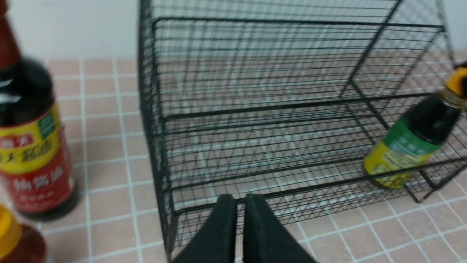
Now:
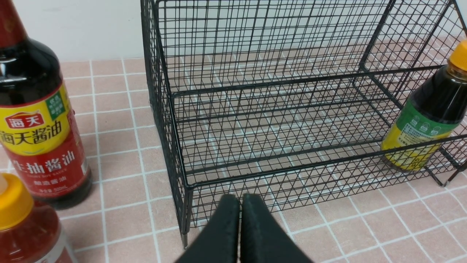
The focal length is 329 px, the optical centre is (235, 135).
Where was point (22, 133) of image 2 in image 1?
[11, 153]
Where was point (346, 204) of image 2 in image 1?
[326, 220]
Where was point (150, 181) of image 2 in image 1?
[136, 193]
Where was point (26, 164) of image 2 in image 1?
[14, 181]
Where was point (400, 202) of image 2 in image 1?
[377, 219]
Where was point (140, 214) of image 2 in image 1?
[125, 228]
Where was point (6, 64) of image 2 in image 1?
[0, 87]
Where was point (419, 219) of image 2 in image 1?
[394, 239]
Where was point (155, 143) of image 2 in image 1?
[143, 152]
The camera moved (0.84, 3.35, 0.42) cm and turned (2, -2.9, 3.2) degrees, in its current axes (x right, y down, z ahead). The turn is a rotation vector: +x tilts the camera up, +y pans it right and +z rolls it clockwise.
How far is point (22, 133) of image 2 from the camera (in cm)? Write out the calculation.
Same point in image 1: (11, 153)
Lens distortion: small
Corrected for the turn = (11, 153) rotated by (-2, 2.9, -3.2) degrees = (36, 175)
Shift in y = 175 − 133 = 42 px
Pixels from centre = 175 − 135 = 40 px
Depth = (focal length × move down − pixels from centre × move ahead) ÷ shift = (329 × 3.35 − 40 × 0.42) ÷ 42 = (1102.15 − 16.8) ÷ 42 = 1085.35 ÷ 42 = 25.8 cm
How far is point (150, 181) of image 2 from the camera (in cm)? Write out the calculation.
Same point in image 1: (136, 193)
Lens distortion: small
Corrected for the turn = (136, 193) rotated by (-2, 2.9, -3.2) degrees = (157, 209)
Shift in y = 209 − 181 = 28 px
Pixels from centre = 209 − 135 = 74 px
Depth = (focal length × move down − pixels from centre × move ahead) ÷ shift = (329 × 3.35 − 74 × 0.42) ÷ 28 = (1102.15 − 31.08) ÷ 28 = 1071.07 ÷ 28 = 38.3 cm
